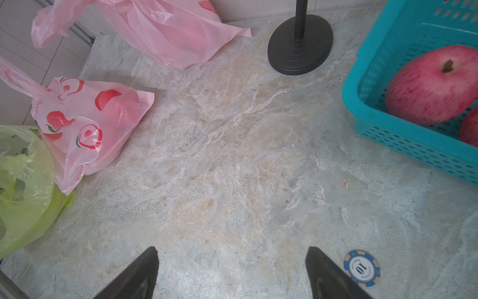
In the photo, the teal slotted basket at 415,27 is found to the right of the gripper.
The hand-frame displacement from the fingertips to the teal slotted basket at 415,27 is 11.4 inches to the right, 5.5 inches up and 10.4 inches forward.
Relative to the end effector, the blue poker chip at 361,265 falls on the right.
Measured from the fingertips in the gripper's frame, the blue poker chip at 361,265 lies 6.8 inches to the right, 5.4 inches down and 3.1 inches forward.
